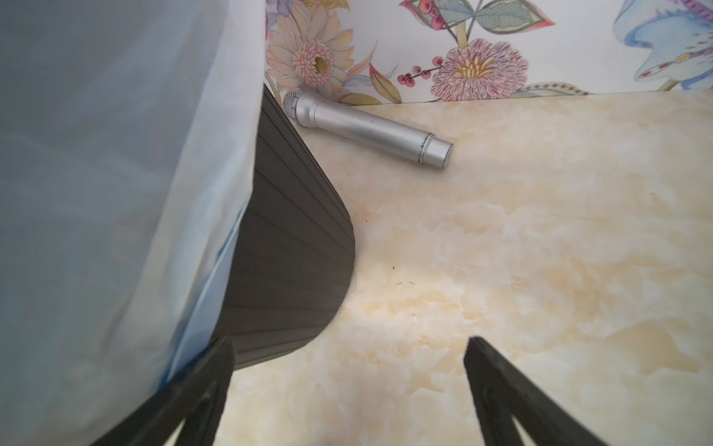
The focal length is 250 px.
- end effector to the silver microphone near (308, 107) axial: 28 cm
- required lateral move for the silver microphone: Left
- hand-cam up/down offset from the gripper axis to the silver microphone: Up by 6 cm
